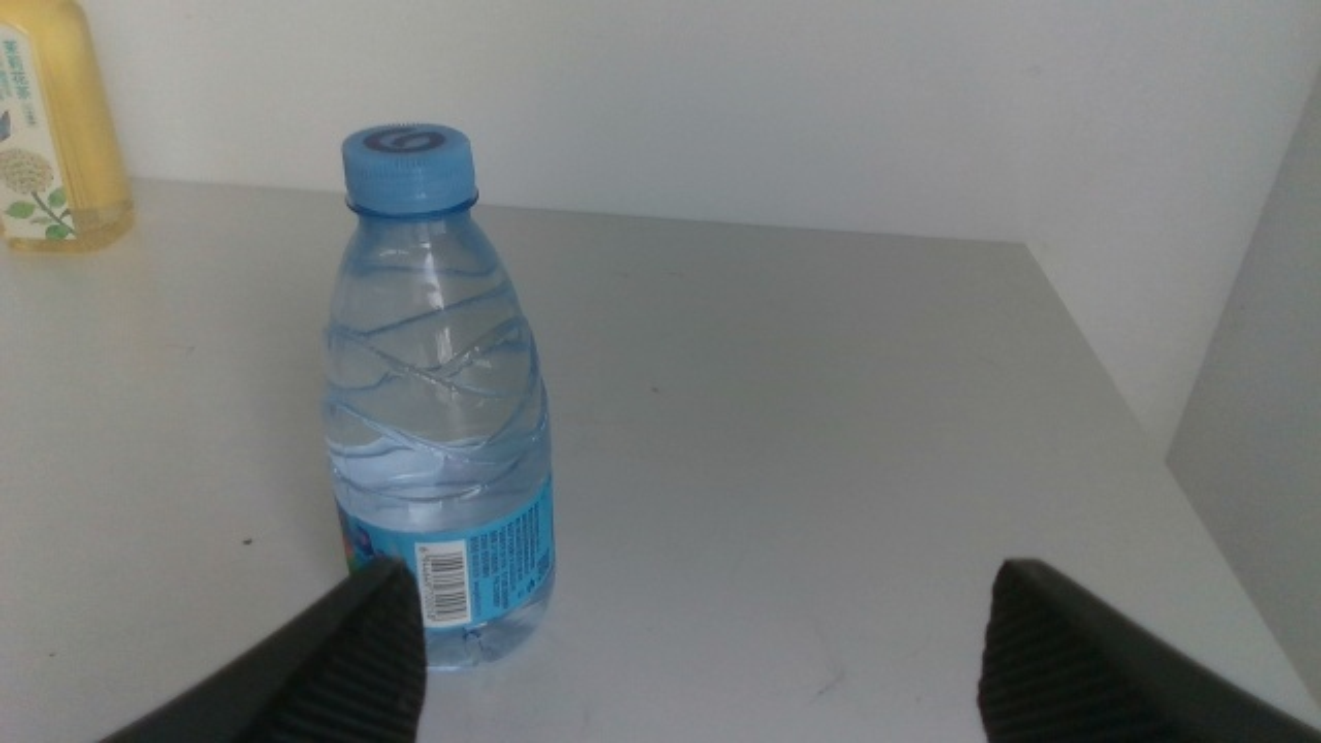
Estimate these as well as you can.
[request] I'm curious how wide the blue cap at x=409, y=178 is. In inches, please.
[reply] 1.2 in.
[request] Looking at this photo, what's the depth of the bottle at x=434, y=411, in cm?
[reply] 24.4 cm.
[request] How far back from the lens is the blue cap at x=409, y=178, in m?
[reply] 0.216 m.
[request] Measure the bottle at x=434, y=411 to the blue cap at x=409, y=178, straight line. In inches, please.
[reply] 2.4 in.
